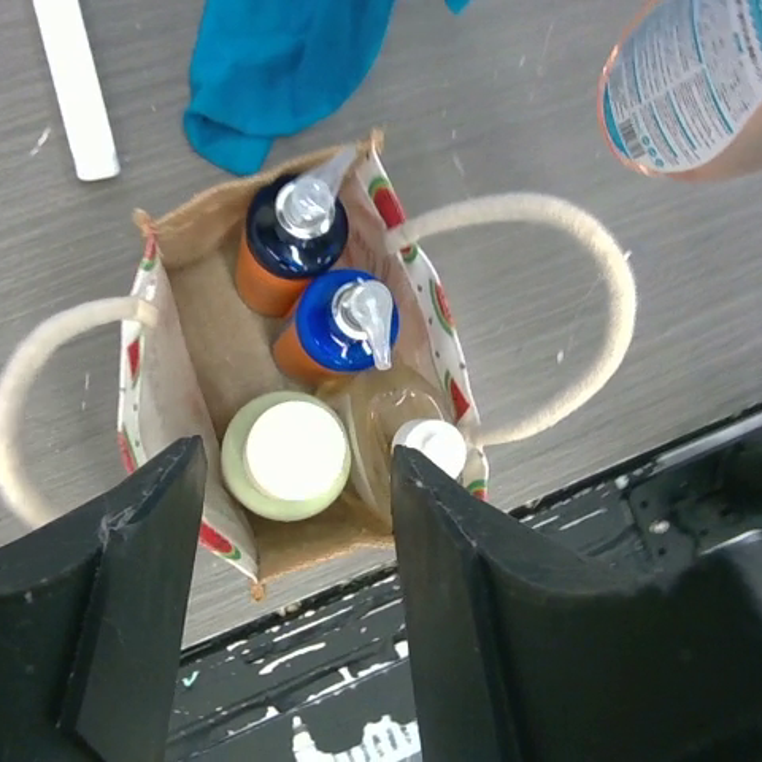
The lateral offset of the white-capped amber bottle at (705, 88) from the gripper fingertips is 159 mm to the right.
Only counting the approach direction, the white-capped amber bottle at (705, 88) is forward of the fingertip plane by 162 mm.
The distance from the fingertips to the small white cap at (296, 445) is 148 mm.
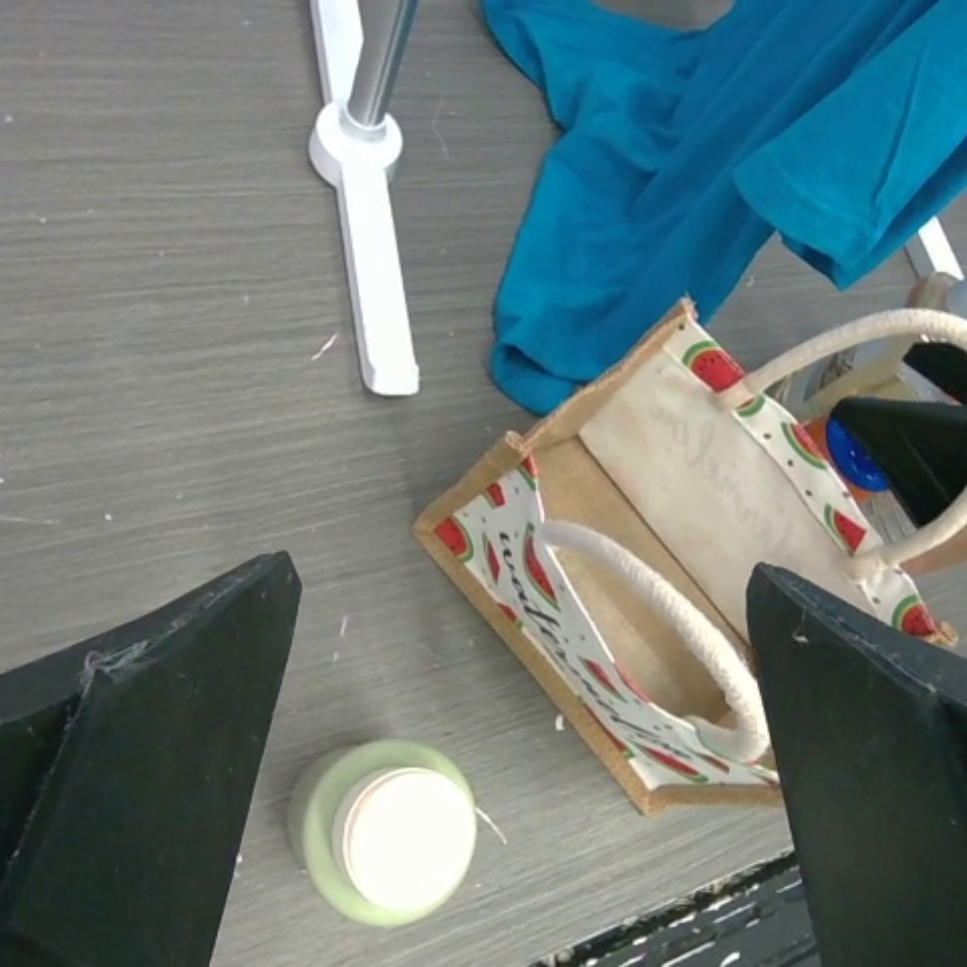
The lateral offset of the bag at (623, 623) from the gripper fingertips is 58 mm to the right.
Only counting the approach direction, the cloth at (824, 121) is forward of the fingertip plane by 235 mm.
